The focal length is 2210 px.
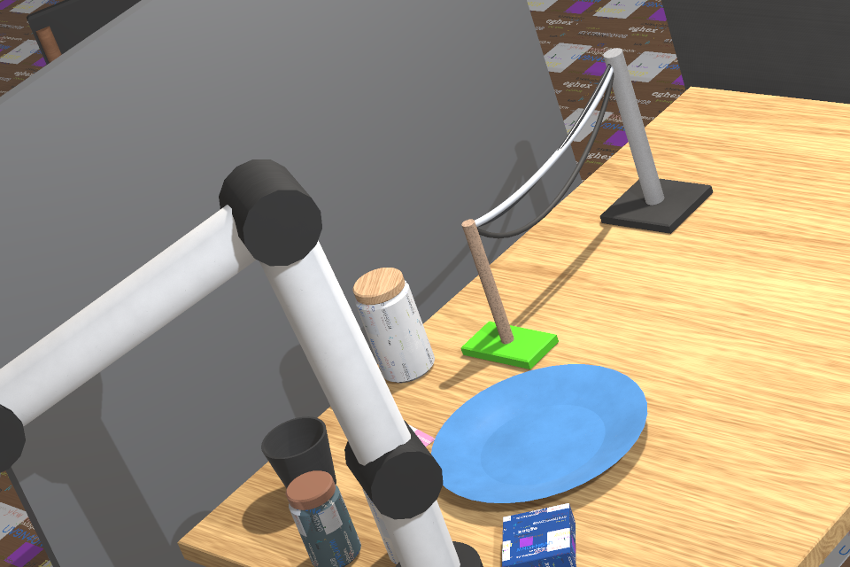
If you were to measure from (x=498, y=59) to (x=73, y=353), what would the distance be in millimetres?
1385

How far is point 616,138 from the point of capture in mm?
4898

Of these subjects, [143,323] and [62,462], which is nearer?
[143,323]

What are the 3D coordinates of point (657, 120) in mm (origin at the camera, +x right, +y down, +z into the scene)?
(343, -241, 3253)

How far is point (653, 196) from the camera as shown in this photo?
3010mm

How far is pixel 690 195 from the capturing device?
3.009 m

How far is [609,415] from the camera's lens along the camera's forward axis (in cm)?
264.2

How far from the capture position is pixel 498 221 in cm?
350.3

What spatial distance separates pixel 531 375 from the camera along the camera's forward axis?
2.739 meters

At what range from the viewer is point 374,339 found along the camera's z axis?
2825mm

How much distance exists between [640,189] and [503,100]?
46.8 centimetres

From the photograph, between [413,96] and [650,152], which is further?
[413,96]

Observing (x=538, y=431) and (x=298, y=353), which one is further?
(x=298, y=353)

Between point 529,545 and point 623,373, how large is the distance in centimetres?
35.6

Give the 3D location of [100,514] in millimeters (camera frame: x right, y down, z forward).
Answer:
(-442, 314, 3004)

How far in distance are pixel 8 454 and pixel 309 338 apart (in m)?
0.328

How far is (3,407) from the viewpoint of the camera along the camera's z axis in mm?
2226
